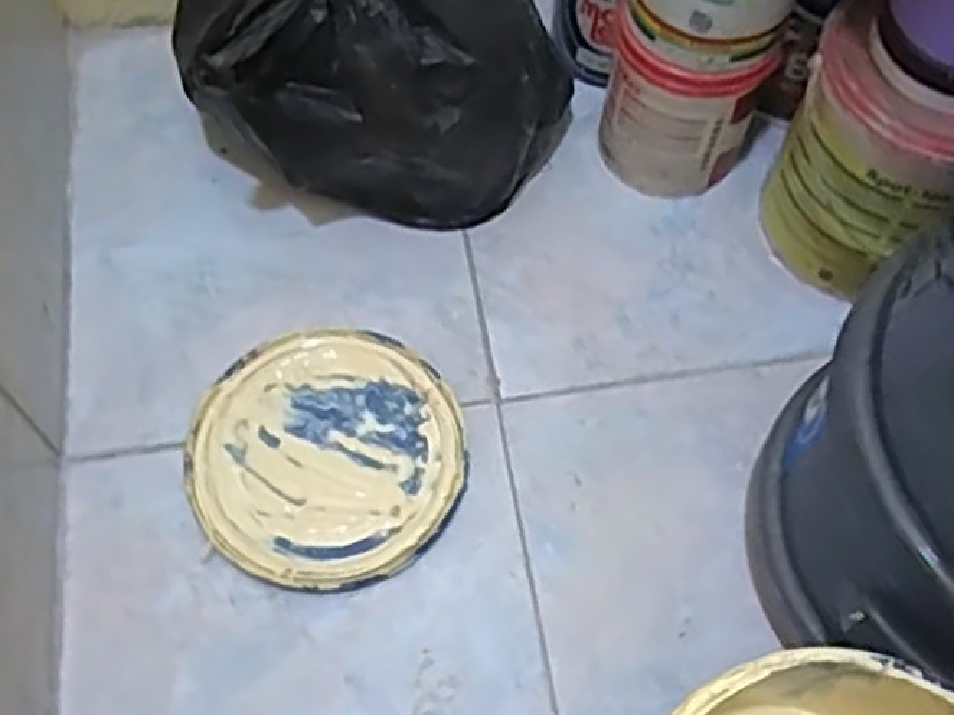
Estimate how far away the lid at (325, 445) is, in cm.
67.5
